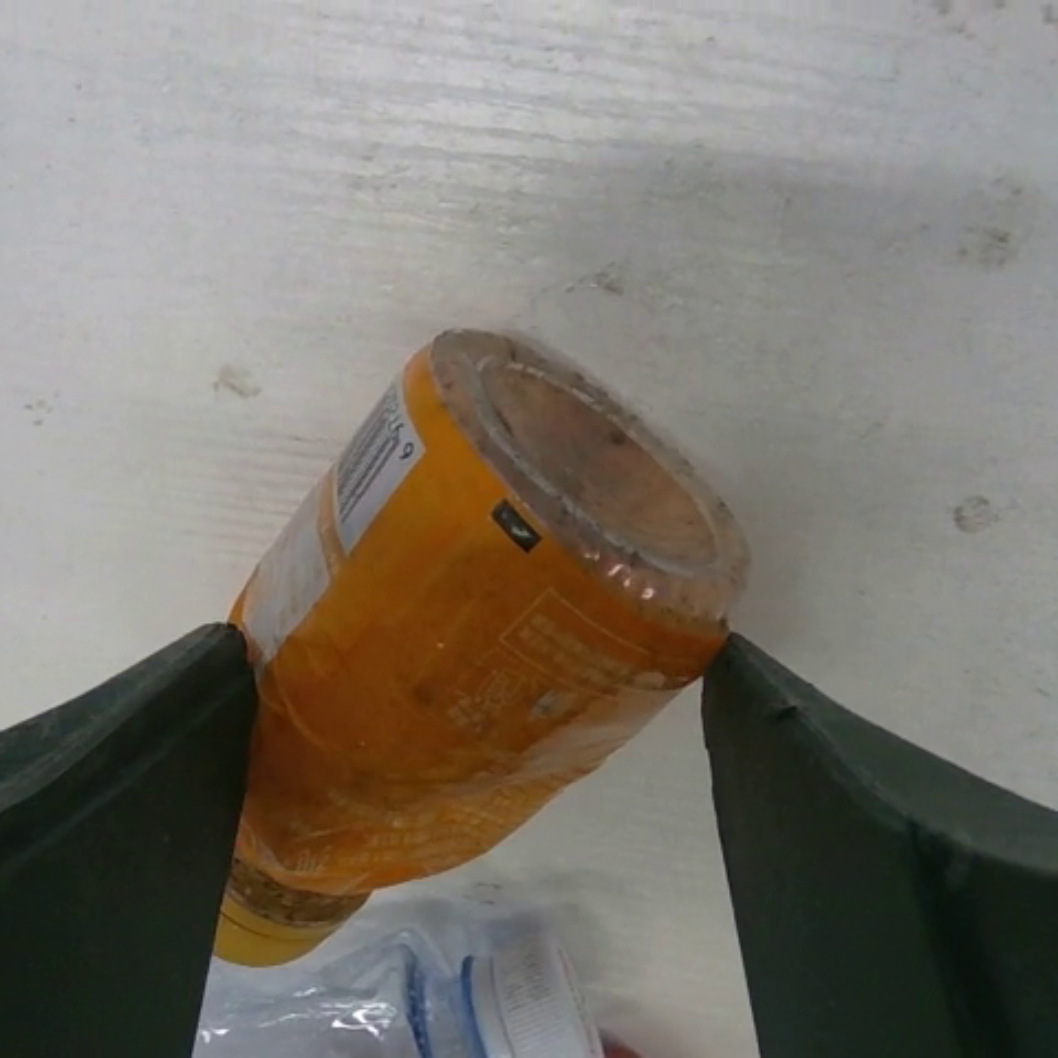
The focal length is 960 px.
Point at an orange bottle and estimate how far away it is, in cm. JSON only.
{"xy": [494, 585], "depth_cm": 11.5}
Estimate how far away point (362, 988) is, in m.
0.206
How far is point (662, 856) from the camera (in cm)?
20.1
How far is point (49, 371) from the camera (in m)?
0.181
